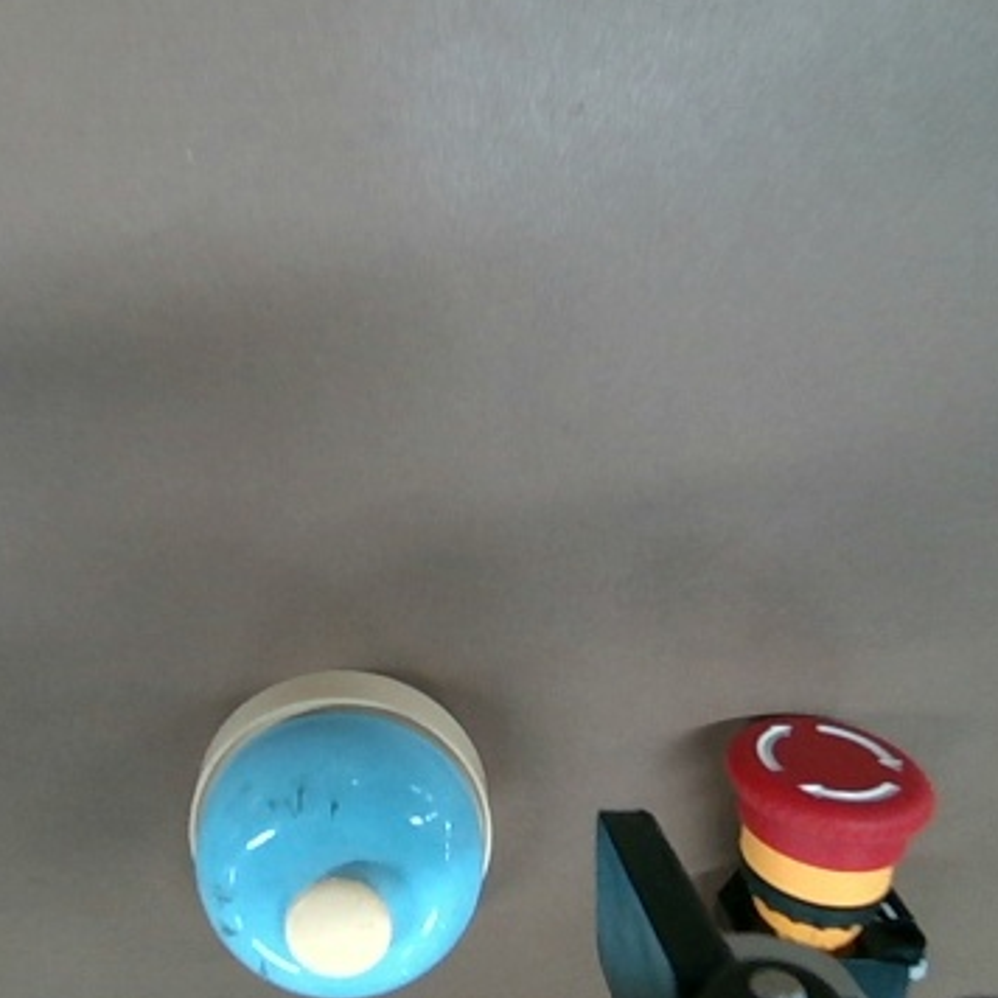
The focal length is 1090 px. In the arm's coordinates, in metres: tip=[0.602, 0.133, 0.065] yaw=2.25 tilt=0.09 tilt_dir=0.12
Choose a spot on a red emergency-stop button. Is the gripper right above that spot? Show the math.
Red emergency-stop button: pixel (825, 814)
Where the gripper would land: (309, 654)
Gap right in the image ≈ 0.099 m
Gap up in the image ≈ -0.019 m
Image right, in the arm's axes = (cos(yaw), sin(yaw)) = (cos(2.25), sin(2.25)) = (-0.628, 0.778)
Image up, in the arm's axes = (-sin(yaw), cos(yaw)) = (-0.778, -0.628)
Move = gap right * image right + gap up * image up = 0.099 * (-0.628, 0.778) + (-0.019) * (-0.778, -0.628) = (-0.047, 0.089) m
New position = tip + move = (0.602, 0.133) + (-0.047, 0.089) = (0.555, 0.222) m
Length of the move = sqrt((-0.047)^2 + 0.089^2) = 0.101 m
Lined up (within 0.02 m)? 0.101 >= 0.02, so no
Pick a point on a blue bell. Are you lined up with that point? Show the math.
Blue bell: pixel (337, 834)
Where the gripper would land: (309, 654)
Gap right in the image ≈ 0.007 m
Gap up in the image ≈ -0.021 m
Image right, in the arm's axes = (cos(yaw), sin(yaw)) = (cos(2.25), sin(2.25)) = (-0.628, 0.778)
Image up, in the arm's axes = (-sin(yaw), cos(yaw)) = (-0.778, -0.628)
Move = gap right * image right + gap up * image up = 0.007 * (-0.628, 0.778) + (-0.021) * (-0.778, -0.628) = (0.012, 0.019) m
New position = tip + move = (0.602, 0.133) + (0.012, 0.019) = (0.614, 0.152) m
Length of the move = sqrt(0.012^2 + 0.019^2) = 0.022 m
Lined up (within 0.02 m)? 0.022 >= 0.02, so no
